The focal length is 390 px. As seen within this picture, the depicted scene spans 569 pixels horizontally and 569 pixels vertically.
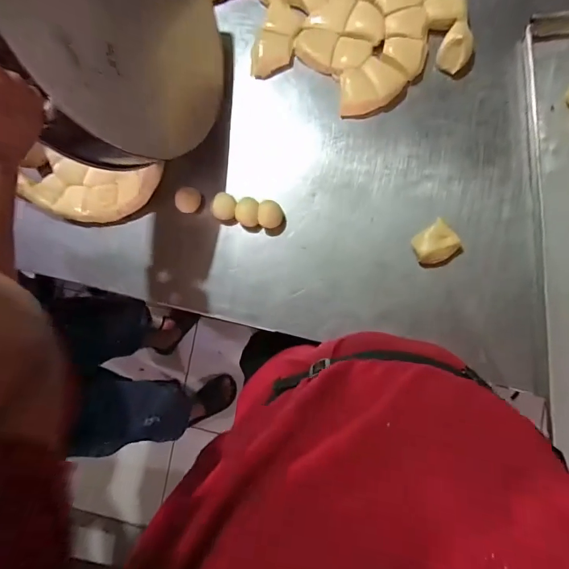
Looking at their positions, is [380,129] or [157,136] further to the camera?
[380,129]

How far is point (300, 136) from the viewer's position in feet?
1.85

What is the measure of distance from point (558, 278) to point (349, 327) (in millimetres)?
268

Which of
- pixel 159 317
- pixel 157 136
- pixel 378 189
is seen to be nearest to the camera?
pixel 157 136

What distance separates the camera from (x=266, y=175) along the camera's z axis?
567mm

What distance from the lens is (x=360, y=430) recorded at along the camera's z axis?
10.34 inches

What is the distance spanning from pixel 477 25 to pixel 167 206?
19.66 inches

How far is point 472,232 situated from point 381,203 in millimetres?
124

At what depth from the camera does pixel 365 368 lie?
1.083 ft

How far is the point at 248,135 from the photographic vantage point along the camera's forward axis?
0.57m

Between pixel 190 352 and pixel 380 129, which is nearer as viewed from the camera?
pixel 380 129

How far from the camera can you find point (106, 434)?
2.492ft

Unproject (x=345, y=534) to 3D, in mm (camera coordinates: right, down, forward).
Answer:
(31, 127, 199)

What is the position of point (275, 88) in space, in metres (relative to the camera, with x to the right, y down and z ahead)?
(-0.014, -0.287, 0.573)

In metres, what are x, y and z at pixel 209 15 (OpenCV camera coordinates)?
(-0.098, -0.351, 0.510)

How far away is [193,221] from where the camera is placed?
0.56m

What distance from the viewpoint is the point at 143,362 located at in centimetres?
135.4

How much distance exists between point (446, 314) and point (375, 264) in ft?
0.36

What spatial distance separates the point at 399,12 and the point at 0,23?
0.47m

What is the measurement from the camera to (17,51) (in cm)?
31.9

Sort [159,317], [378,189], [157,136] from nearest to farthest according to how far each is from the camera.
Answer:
1. [157,136]
2. [378,189]
3. [159,317]

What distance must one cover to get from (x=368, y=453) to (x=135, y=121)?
1.346 ft

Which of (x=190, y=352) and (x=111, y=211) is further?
(x=190, y=352)
